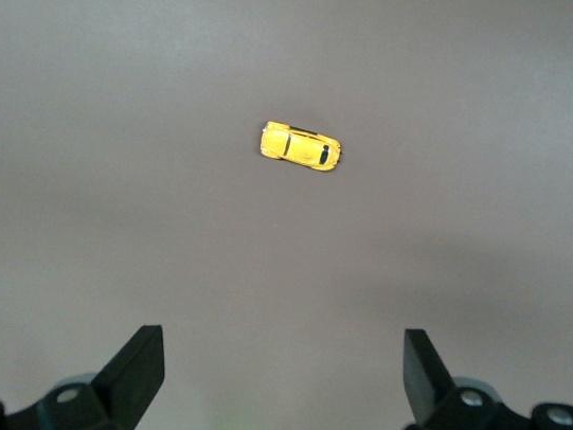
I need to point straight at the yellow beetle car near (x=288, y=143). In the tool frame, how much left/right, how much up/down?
The gripper should go 19 mm left and 74 mm up.
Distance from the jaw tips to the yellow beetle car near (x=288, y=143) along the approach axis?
380 mm from the fingertips.
